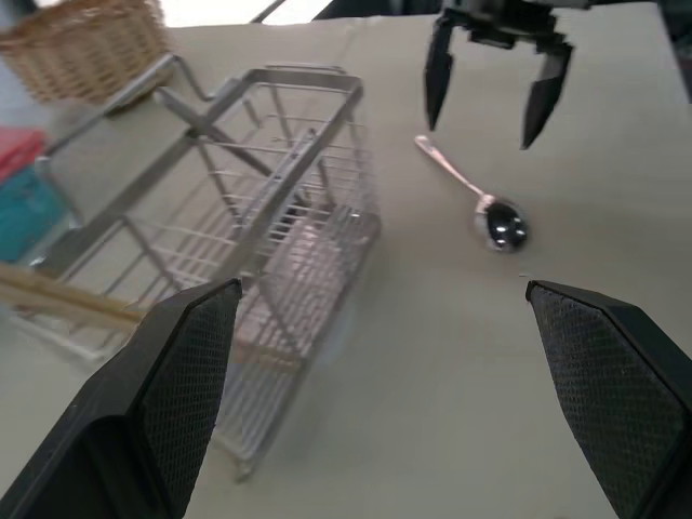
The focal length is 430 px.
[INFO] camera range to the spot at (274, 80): 0.279 metres
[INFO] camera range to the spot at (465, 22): 0.282 metres
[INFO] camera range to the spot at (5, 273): 0.173 metres
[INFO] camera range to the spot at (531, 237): 0.323 metres
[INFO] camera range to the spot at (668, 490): 0.059 metres
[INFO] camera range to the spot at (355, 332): 0.300 metres
